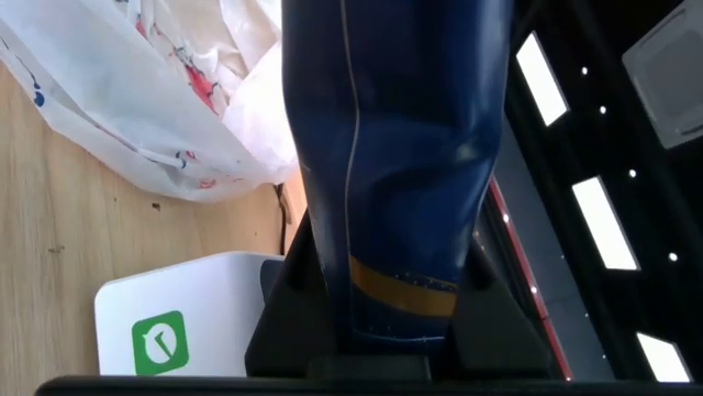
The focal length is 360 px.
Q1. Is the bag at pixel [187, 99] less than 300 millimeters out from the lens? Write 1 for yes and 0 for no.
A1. 1

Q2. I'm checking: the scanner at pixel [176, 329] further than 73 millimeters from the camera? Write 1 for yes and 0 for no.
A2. 1

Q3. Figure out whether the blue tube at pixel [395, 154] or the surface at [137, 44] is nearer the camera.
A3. blue tube at pixel [395, 154]

